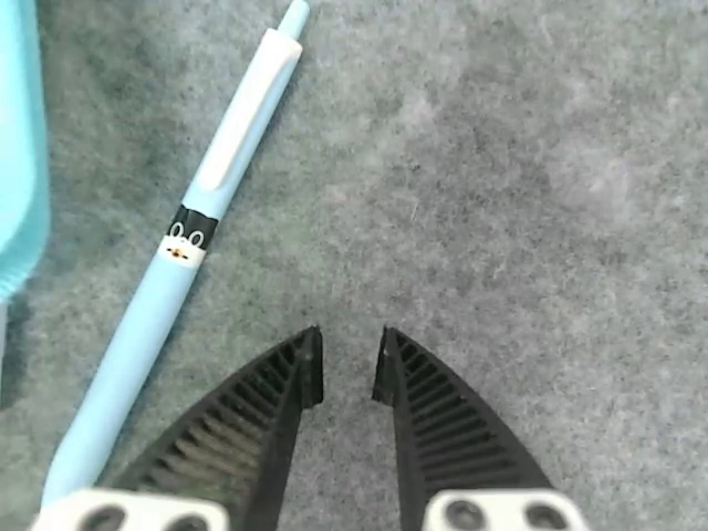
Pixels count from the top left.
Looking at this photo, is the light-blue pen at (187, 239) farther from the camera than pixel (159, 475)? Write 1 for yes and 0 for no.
1
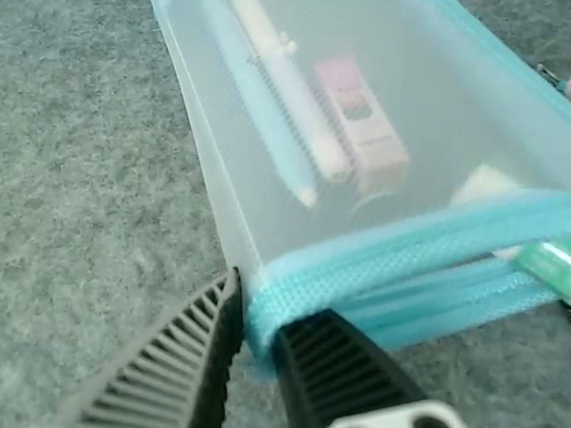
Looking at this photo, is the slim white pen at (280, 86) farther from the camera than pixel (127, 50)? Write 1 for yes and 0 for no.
0
